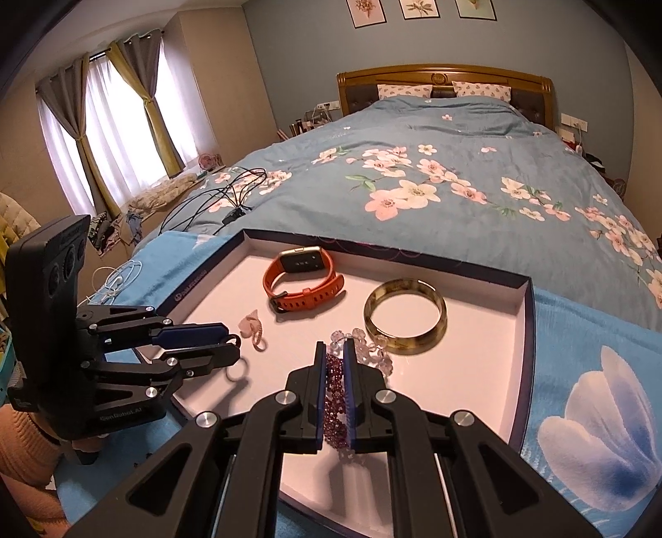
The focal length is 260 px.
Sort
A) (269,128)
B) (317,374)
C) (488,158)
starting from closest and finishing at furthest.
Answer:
(317,374), (488,158), (269,128)

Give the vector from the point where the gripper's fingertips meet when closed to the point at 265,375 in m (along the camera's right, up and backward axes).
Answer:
(-0.050, -0.028, -0.044)

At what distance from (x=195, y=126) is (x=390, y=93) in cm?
187.9

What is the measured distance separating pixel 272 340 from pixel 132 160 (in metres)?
2.601

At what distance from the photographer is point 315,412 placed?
0.075 m

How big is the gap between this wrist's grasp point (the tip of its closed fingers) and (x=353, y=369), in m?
0.036

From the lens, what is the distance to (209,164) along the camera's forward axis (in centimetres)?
213.2

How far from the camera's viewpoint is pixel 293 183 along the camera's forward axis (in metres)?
0.568

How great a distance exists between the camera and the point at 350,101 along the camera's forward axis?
180.7 centimetres

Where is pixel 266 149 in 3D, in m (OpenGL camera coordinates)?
(-0.347, 0.724, -1.171)

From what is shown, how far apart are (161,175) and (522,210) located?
2762 mm

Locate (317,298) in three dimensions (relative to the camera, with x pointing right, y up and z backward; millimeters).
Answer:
(-12, -9, -205)

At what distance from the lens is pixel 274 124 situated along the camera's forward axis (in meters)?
2.447

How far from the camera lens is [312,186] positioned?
524 mm

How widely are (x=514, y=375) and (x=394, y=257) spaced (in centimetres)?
13.0

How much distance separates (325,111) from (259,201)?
1.973 meters

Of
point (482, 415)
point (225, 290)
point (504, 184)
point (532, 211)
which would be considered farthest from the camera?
point (504, 184)

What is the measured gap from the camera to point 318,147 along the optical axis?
92.4 cm

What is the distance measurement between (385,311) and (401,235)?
21.8 centimetres

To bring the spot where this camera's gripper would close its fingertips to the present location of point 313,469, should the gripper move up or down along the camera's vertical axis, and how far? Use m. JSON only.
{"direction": "down", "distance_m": 0.069}

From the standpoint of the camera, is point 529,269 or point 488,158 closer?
point 529,269

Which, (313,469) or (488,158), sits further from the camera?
(488,158)

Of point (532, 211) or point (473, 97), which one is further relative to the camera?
point (473, 97)

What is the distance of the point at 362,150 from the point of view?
0.649m

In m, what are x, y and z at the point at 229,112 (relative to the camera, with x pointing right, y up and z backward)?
(-1.023, 1.736, -1.947)

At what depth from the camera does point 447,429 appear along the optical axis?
0.065 metres

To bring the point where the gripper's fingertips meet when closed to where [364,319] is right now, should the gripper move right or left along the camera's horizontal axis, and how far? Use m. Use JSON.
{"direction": "right", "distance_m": 0.022}
